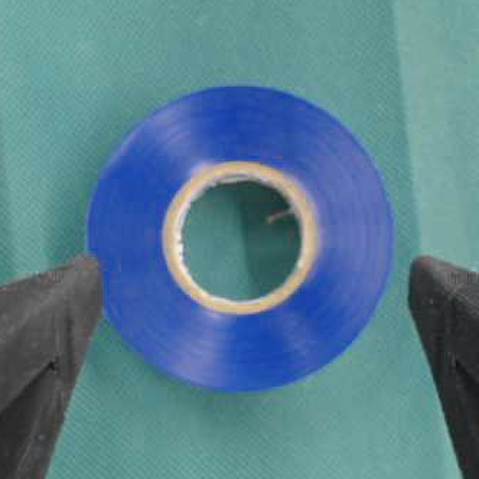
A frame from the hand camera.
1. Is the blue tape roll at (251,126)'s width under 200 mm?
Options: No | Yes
Yes
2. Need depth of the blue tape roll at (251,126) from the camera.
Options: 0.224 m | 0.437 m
0.224 m
